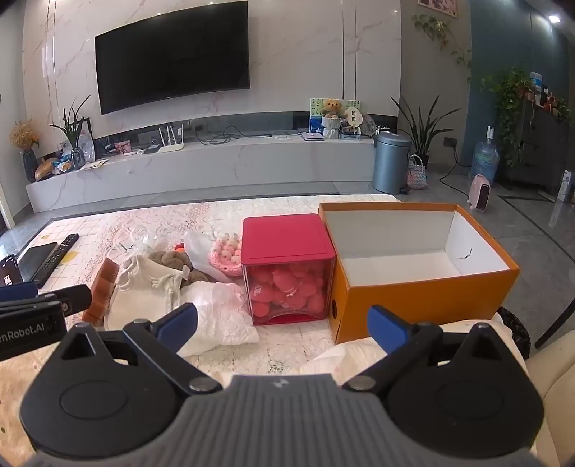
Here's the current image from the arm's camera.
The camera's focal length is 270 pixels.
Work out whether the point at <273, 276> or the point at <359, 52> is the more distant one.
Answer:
The point at <359, 52>.
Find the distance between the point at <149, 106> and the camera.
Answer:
1.68 m.
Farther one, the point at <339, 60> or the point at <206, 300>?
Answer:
The point at <339, 60>.
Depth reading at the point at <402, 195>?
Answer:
1.72 m.
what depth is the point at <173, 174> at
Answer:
1.79 m.
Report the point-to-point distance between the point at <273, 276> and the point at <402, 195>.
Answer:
1.65 m.
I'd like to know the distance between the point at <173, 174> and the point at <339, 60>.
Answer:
1.48 m.
